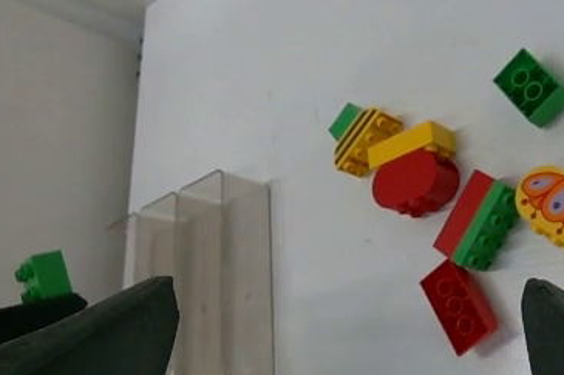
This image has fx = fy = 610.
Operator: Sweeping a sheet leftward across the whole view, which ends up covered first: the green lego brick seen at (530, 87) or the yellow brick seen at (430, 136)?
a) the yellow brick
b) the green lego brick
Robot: b
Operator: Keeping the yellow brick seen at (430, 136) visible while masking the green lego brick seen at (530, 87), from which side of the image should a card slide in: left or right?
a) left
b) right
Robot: b
